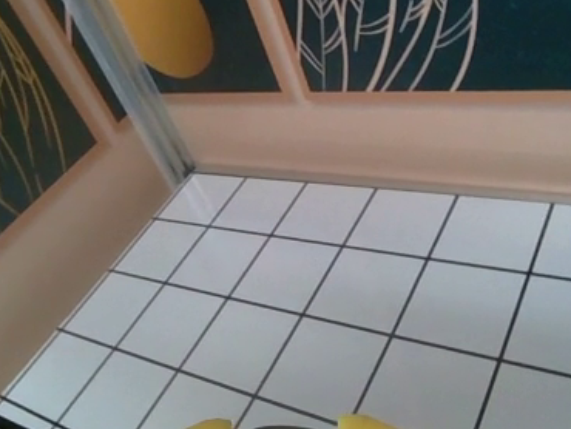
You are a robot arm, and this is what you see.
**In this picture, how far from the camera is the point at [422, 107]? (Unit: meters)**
About 0.673 meters

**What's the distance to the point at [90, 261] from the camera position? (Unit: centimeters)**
About 82.7 centimeters

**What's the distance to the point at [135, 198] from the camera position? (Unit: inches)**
About 35.8 inches

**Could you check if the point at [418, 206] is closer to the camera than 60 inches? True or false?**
True

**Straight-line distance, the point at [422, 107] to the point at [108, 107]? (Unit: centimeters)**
About 44.0 centimeters

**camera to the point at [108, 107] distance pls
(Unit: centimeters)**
About 85.6 centimeters

